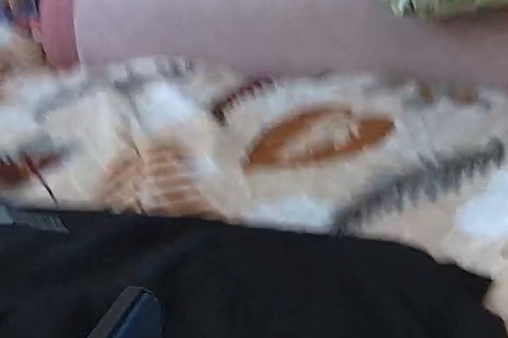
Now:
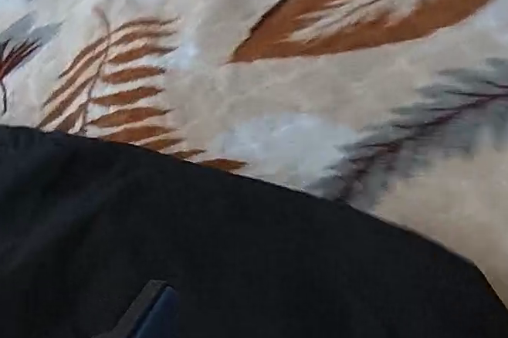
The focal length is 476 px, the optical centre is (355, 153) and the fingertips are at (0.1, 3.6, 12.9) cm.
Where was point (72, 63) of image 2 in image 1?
[114, 173]
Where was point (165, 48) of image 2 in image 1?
[192, 166]
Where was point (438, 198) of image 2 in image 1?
[390, 231]
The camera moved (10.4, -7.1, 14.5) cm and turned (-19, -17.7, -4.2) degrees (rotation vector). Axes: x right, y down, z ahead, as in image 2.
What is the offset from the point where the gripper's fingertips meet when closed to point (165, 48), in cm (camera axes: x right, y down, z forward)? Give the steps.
Match in image 1: (192, 166)
Lens distortion: large, but it mostly cancels out here
Corrected for the turn = (192, 166) rotated by (19, 17.7, 4.2) degrees = (347, -1)
Parallax in x = 347 - 165 = 182 px
Pixels from centre = 347 - 355 = -8 px
Depth = (focal length * move right - pixels from centre * move ahead) / parallax = (476 * 10.4 - (-8) * 14.5) / 182 = (4950.4 - (-116)) / 182 = 5066.4 / 182 = 27.8 cm
Right of the camera ~ -12.0 cm
Down from the camera ~ -6.7 cm
Offset = (right, down, depth) - fingertips = (-12.0, -6.7, 27.8) - (0.1, 3.6, 12.9) = (-12.1, -10.3, 14.9) cm
Would the fingertips close on that exact spot? no
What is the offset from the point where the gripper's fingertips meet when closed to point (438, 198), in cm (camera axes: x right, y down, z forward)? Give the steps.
Match in image 1: (390, 231)
Lens distortion: small
Corrected for the turn = (390, 231) rotated by (19, 17.7, 4.2) degrees = (547, 79)
Parallax in y = 79 - 198 = -119 px
Pixels from centre = 79 - 153 = -74 px
Depth = (focal length * move down - pixels from centre * move ahead) / parallax = (476 * (-7.1) - (-74) * 14.5) / (-119) = (-3379.6 - (-1073)) / (-119) = -2306.6 / (-119) = 19.4 cm
Right of the camera = (x - centre x) * depth / focal length = (438 - 355) * 19.4 / 476 = 3.4 cm
Down from the camera = (y - centre y) * depth / focal length = (198 - 153) * 19.4 / 476 = 1.8 cm
Offset = (right, down, depth) - fingertips = (3.4, 1.8, 19.4) - (0.1, 3.6, 12.9) = (3.3, -1.8, 6.5) cm
Would the fingertips close on that exact spot? no
